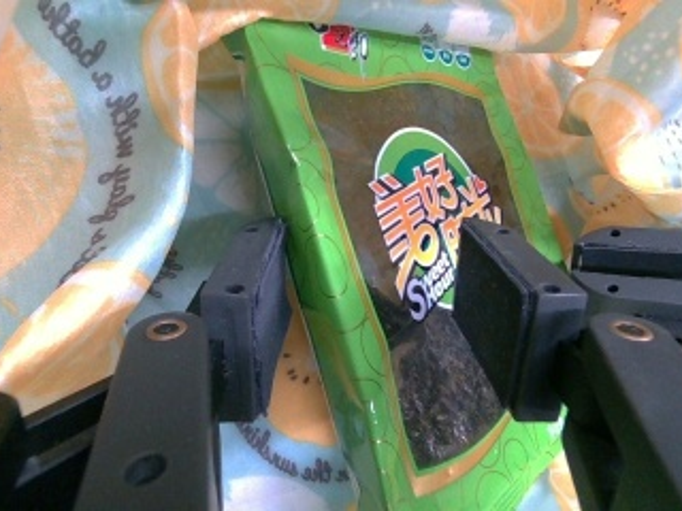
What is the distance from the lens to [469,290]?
9.4 centimetres

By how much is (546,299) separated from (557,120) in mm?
148

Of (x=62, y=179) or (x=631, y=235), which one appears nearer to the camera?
(x=62, y=179)

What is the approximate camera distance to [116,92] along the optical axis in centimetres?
9.2

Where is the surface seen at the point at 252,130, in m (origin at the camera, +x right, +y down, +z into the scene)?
(-0.022, -0.031, 0.114)

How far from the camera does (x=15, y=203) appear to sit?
0.257 ft

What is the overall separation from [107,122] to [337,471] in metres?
0.098

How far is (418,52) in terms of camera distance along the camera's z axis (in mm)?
141

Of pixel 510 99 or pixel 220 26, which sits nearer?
pixel 220 26

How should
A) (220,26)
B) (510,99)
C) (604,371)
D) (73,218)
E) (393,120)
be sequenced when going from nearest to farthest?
(604,371) → (73,218) → (220,26) → (393,120) → (510,99)

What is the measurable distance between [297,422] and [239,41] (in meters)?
0.095

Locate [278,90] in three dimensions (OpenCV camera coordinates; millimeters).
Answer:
(-15, -39, 109)

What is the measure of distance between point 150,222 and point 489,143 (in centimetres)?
11.3

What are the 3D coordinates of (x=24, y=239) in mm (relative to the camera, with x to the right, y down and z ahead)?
(-54, -3, 79)

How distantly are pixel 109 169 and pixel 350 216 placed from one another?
0.053 meters

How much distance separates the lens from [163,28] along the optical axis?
0.093 metres

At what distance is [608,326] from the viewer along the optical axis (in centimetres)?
6.6

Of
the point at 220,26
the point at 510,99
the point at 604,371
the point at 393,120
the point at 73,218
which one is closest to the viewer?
the point at 604,371

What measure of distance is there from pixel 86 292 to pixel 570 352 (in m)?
0.079

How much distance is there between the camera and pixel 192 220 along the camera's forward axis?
0.114m

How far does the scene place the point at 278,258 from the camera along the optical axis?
0.302 feet

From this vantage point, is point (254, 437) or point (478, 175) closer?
point (254, 437)

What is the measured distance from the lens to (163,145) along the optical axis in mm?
91
